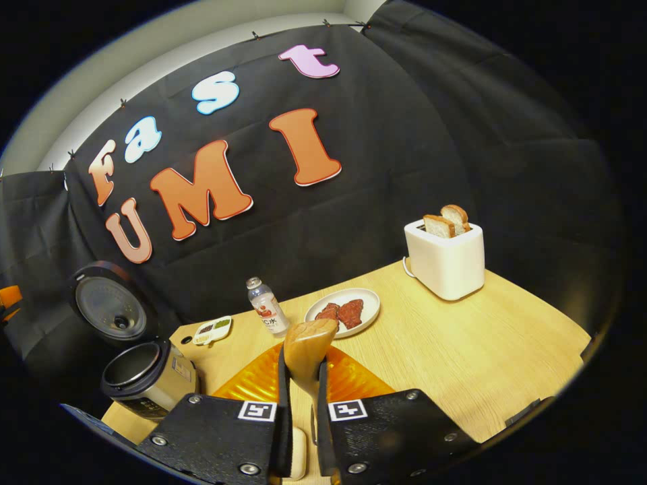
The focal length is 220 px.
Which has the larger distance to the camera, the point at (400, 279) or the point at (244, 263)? The point at (244, 263).
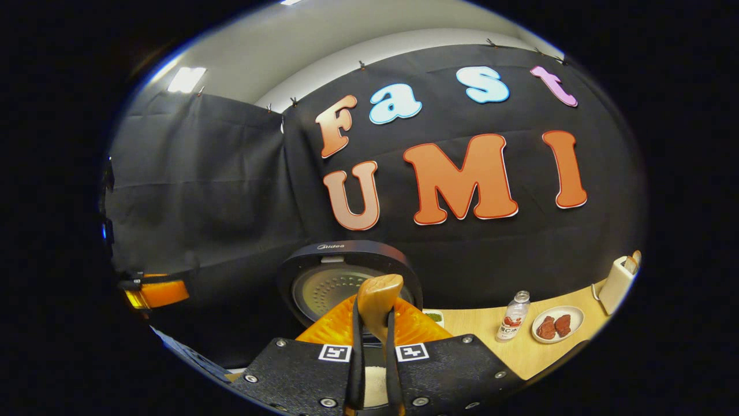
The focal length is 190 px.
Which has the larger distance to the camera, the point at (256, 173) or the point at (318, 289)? The point at (256, 173).
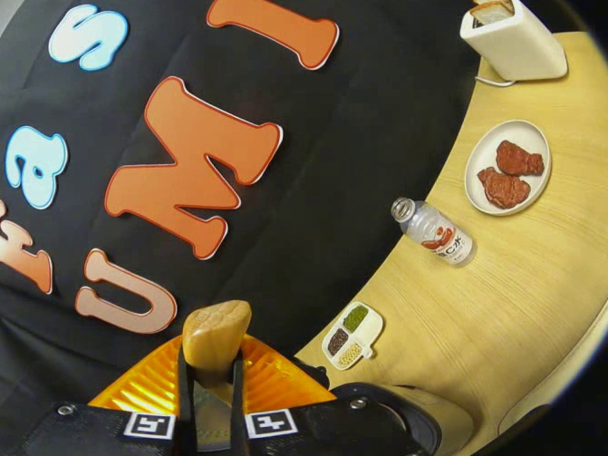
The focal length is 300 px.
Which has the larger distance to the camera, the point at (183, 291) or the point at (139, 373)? The point at (183, 291).
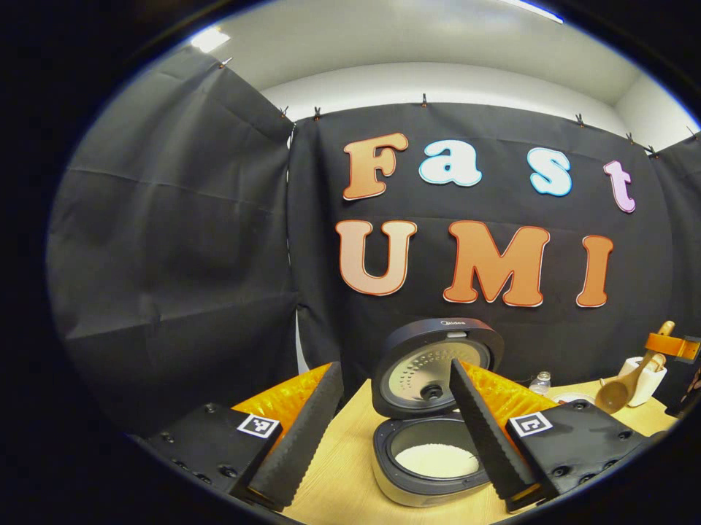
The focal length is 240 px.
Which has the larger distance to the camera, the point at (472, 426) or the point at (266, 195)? The point at (266, 195).
